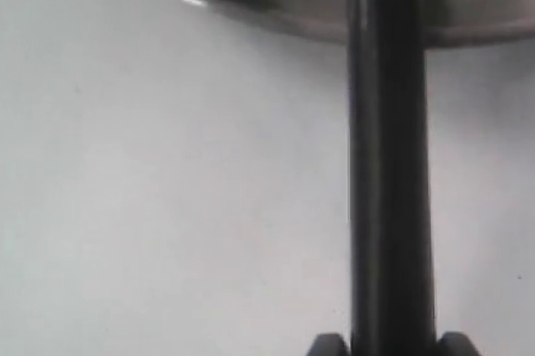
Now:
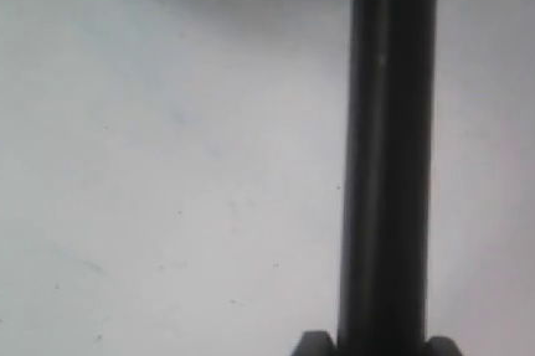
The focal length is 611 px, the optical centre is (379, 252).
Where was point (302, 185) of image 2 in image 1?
[483, 268]
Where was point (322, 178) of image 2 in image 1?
[507, 260]
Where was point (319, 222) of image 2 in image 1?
[501, 310]
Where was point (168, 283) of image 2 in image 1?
out of view
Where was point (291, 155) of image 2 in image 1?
[472, 234]
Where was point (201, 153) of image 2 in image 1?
hidden
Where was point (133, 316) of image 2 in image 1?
out of view
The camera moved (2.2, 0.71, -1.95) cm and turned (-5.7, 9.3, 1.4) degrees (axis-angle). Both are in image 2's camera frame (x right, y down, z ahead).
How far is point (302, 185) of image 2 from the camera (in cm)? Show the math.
Match in image 1: (483, 268)
Lens distortion: small
Corrected for the turn = (483, 268) rotated by (5.7, -9.3, -1.4) degrees = (383, 206)
Shift in x = 383 - 302 = 81 px
Pixels from centre = 383 - 379 = 4 px
Depth = (focal length * move right - pixels from centre * move ahead) / shift = (611 * 2.2 - 4 * (-1.95)) / 81 = (1344.2 - (-7.8)) / 81 = 1352 / 81 = 16.7 cm
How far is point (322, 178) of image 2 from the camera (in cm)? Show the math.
Match in image 1: (507, 260)
Lens distortion: small
Corrected for the turn = (507, 260) rotated by (5.7, -9.3, -1.4) degrees = (406, 198)
Shift in x = 406 - 322 = 84 px
Pixels from centre = 406 - 379 = 27 px
Depth = (focal length * move right - pixels from centre * move ahead) / shift = (611 * 2.2 - 27 * (-1.95)) / 84 = (1344.2 - (-52.65)) / 84 = 1396.85 / 84 = 16.6 cm
